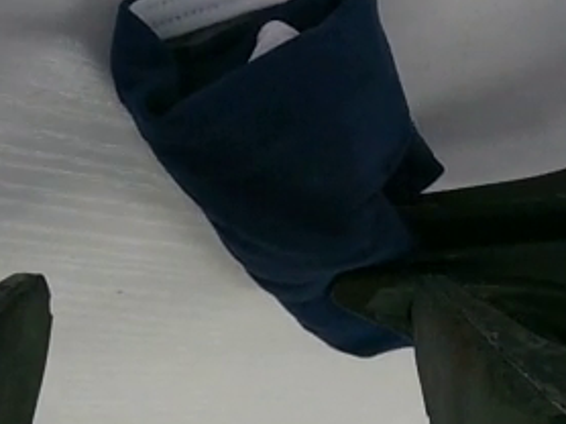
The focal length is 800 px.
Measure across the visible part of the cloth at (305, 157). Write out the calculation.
Real size: about 4.8 cm
Endpoints: (195, 200), (409, 117)
Apparent size = sqrt((409 - 195)^2 + (200 - 117)^2) = 230 px
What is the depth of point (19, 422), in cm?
13.1
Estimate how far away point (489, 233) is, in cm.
17.2
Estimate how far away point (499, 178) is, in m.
0.23
